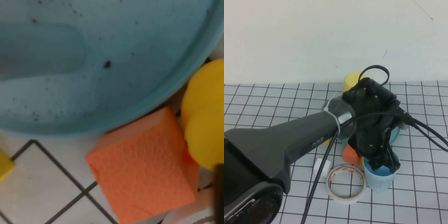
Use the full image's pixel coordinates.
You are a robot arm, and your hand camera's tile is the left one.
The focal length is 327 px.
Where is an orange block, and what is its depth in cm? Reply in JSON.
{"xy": [143, 173], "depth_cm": 14.1}
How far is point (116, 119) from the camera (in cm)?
16.7
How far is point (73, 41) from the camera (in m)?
0.16
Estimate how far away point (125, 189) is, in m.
0.14
